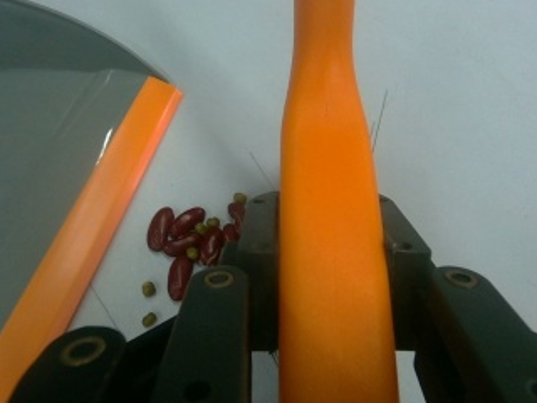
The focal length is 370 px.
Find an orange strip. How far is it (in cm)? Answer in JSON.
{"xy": [41, 314], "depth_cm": 12.5}
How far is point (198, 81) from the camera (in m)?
0.173
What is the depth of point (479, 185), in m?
0.164
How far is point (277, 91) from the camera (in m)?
0.175
